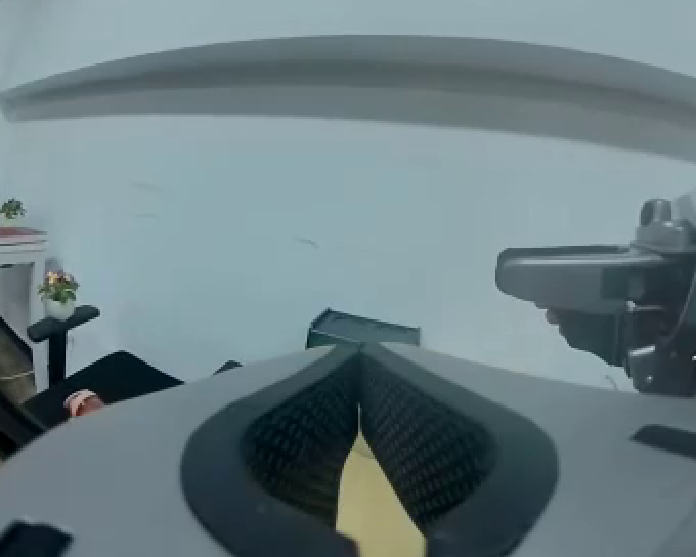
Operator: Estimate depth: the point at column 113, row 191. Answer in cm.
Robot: That's 95.2 cm.
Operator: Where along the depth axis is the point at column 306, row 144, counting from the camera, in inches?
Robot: Around 30.7 in.
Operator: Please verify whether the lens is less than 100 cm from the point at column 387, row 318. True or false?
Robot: true
